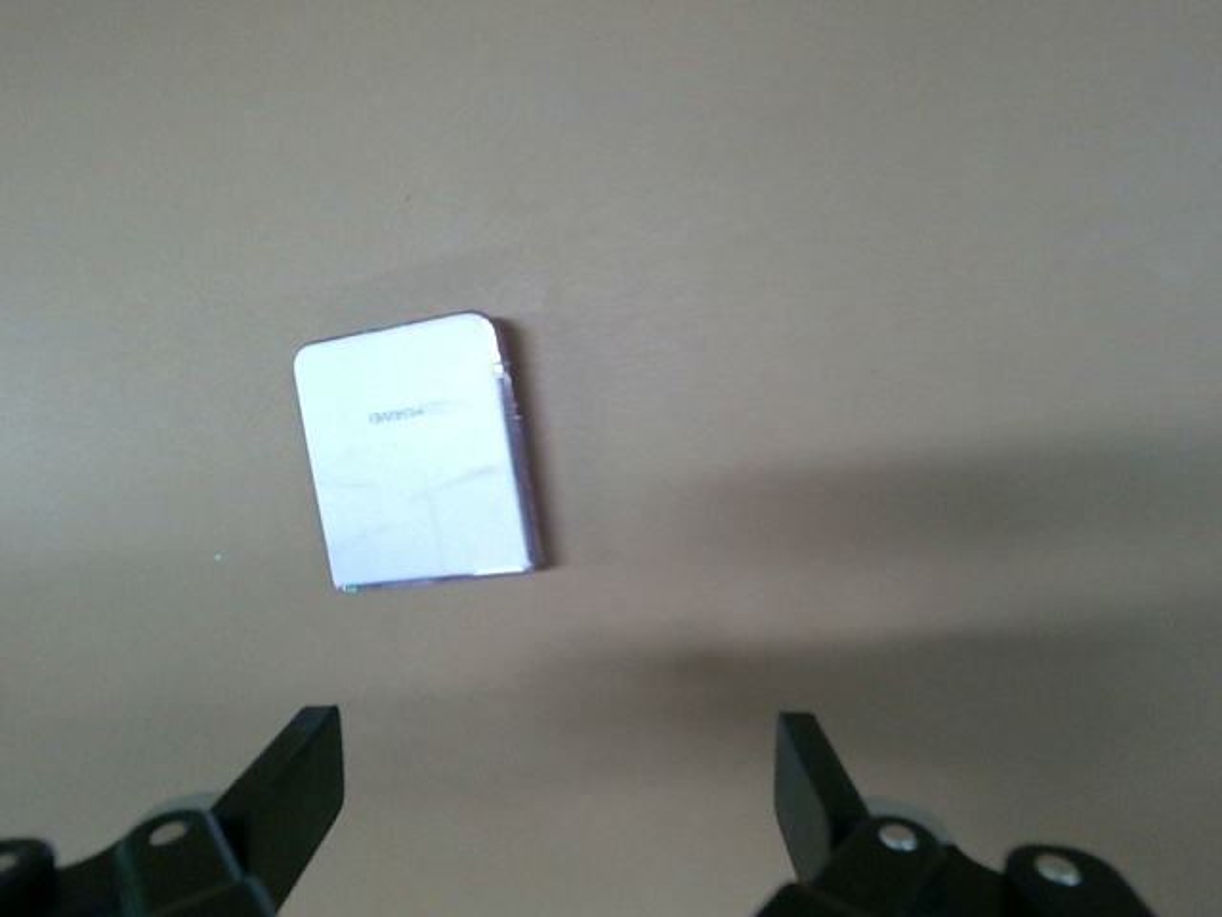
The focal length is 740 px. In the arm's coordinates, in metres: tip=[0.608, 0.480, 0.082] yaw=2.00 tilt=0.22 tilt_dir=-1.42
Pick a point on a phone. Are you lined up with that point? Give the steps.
Phone: pixel (409, 409)
Spot straight below the gripper: (637, 622)
Error right in the image ≈ -0.072 m
Error up in the image ≈ 0.073 m
Image right, in the arm's axes = (cos(yaw), sin(yaw)) = (cos(2.00), sin(2.00)) = (-0.416, 0.909)
Image up, in the arm's axes = (-sin(yaw), cos(yaw)) = (-0.909, -0.416)
Move = error right × image right + error up × image up = -0.072 × (-0.416, 0.909) + 0.073 × (-0.909, -0.416) = (-0.036, -0.096) m
Goal = tip + move = (0.608, 0.480) + (-0.036, -0.096) = (0.572, 0.384) m
Distance to move = √((-0.036)² + (-0.096)²) = 0.103 m
Lined up (within 0.02 m)? 0.103 ≥ 0.02, so no
